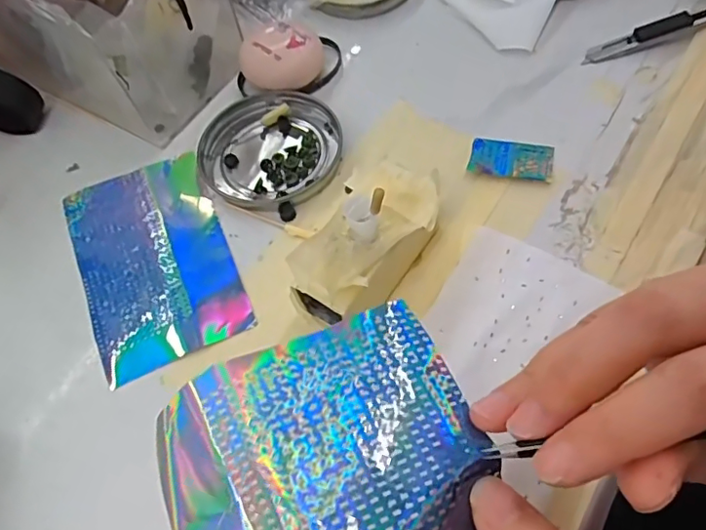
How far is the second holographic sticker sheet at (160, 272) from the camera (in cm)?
28.7
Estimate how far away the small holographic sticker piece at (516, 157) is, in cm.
29.9
